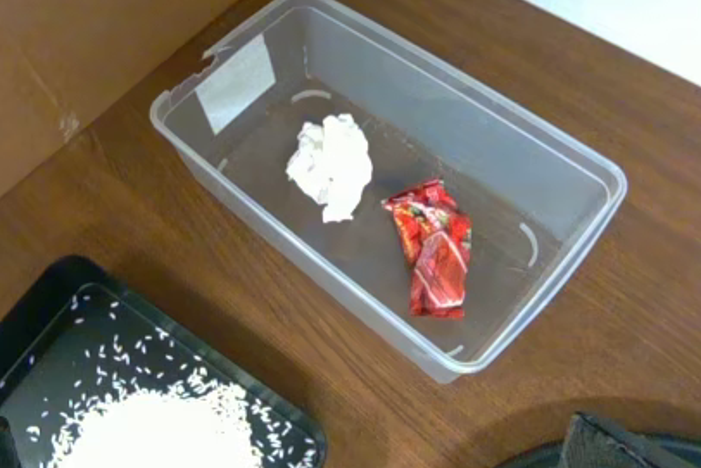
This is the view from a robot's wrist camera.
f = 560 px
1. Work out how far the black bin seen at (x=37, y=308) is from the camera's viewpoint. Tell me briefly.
45.1 cm.
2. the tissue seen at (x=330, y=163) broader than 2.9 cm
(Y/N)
Y
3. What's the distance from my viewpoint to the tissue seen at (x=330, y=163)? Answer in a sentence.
I'd say 48.4 cm.
